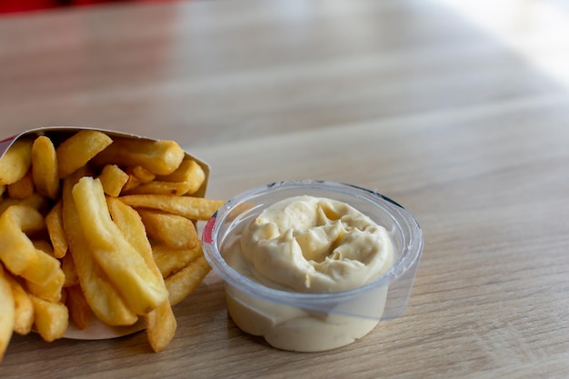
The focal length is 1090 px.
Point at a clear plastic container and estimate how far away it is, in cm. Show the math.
Location: (322, 307)
Edge pixels: (214, 271), (414, 273)
Apparent size = √((414 - 214)² + (273 - 271)²) = 200 px
Real size ≈ 6.4 cm
Distance from the camera = focal length × real size / apparent size = 1090 × 6.4 / 200 = 34.9 cm
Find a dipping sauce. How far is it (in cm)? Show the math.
Location: (309, 268)
Edge pixels: (236, 323), (373, 221)
Apparent size = √((373 - 236)² + (323 - 221)²) = 171 px
Real size ≈ 5.5 cm
Distance from the camera = focal length × real size / apparent size = 1090 × 5.5 / 171 = 35.1 cm
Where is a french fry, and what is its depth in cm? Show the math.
Location: (142, 245)
Edge pixels: (122, 202), (167, 344)
Apparent size = √((167 - 122)² + (344 - 202)²) = 149 px
Real size ≈ 4.8 cm
Distance from the camera = focal length × real size / apparent size = 1090 × 4.8 / 149 = 35.1 cm
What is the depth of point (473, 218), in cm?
42.7
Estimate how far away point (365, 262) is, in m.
0.350
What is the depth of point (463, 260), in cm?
39.8
